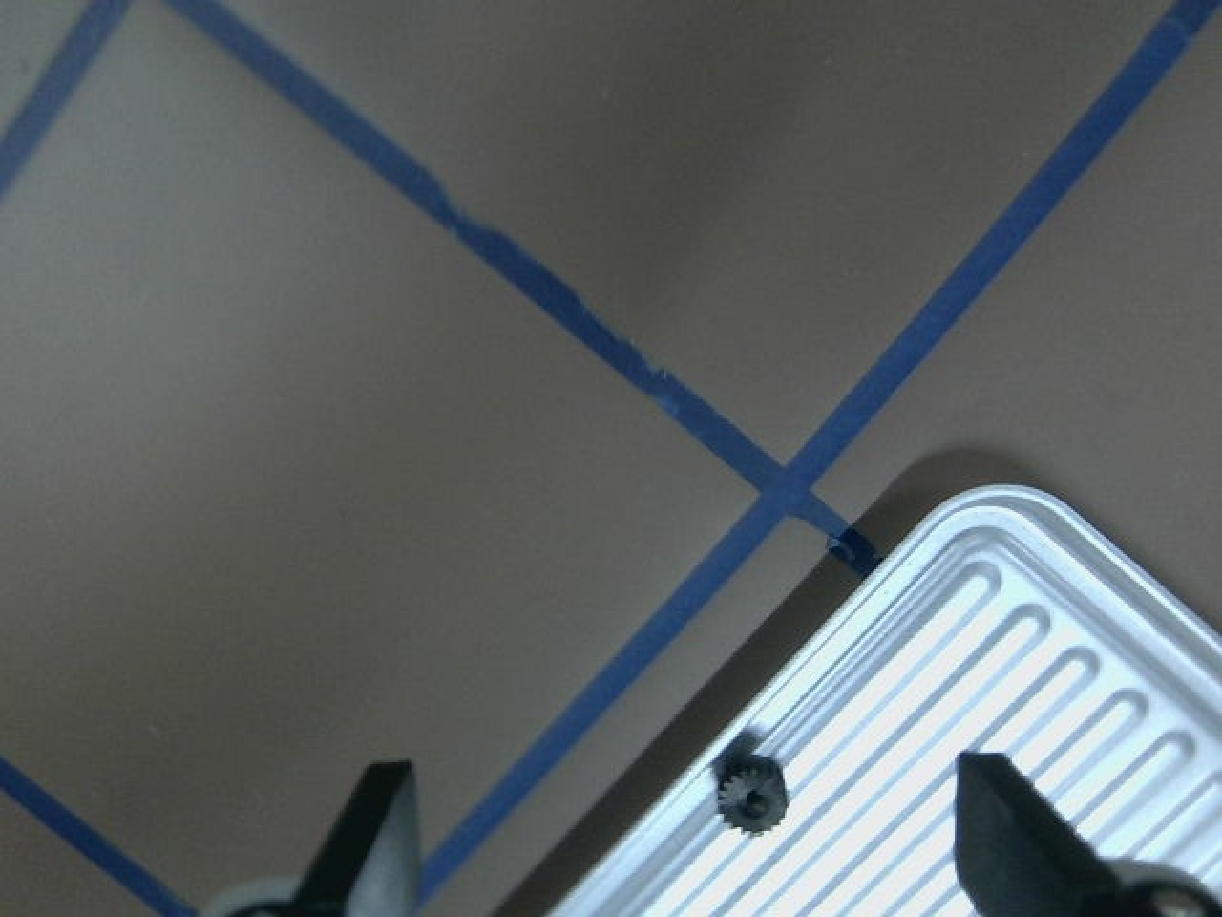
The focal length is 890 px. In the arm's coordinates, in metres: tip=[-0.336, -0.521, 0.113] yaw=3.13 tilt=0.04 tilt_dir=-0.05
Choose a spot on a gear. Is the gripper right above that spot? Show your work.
Gear: at (753, 801)
Where the gripper would land: (670, 605)
Error right in the picture ≈ 0.024 m
Error up in the picture ≈ -0.059 m
Picture right, in the arm's axes = (cos(yaw), sin(yaw)) = (cos(3.13), sin(3.13)) = (-1.000, 0.012)
Picture up, in the arm's axes = (-sin(yaw), cos(yaw)) = (-0.012, -1.000)
Move = error right * picture right + error up * picture up = 0.024 * (-1.000, 0.012) + (-0.059) * (-0.012, -1.000) = (-0.023, 0.059) m
Target = tip + move = (-0.336, -0.521) + (-0.023, 0.059) = (-0.359, -0.462) m
Length of the move = sqrt((-0.023)^2 + 0.059^2) = 0.063 m
Lined up (within 0.02 m)? 0.063 >= 0.02, so no
